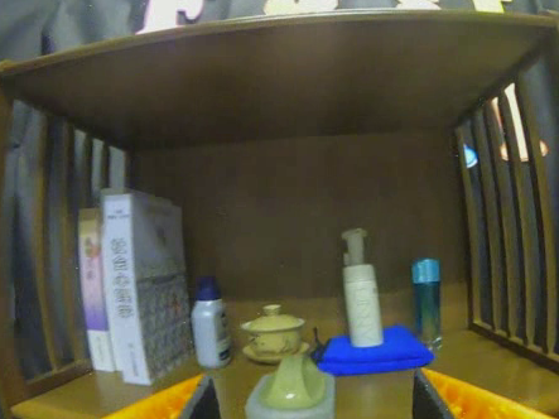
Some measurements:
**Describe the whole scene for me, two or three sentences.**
The camera looks into a wooden shelf with slatted sides and a solid back. Two upright books or boxes stand on the left, with a white bottle with a dark blue cap and a cream lidded cup on a saucer nearby. To the right are a white pump bottle, a folded blue cloth and a teal bottle, with orange and black gripper parts and a pale green object in the foreground.

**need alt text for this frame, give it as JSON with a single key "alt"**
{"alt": "Wooden shelf holding books, bottles, a lidded cup and a folded blue cloth, seen from a gripper camera"}

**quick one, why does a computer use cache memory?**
It keeps frequently used data close to the processor so it can be read faster than from main memory.

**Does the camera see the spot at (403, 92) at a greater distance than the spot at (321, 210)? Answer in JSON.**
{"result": false}

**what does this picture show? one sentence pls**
It shows a gripper's view of a wooden shelf with books or boxes, a few bottles, a lidded cup and a blue cloth on it.

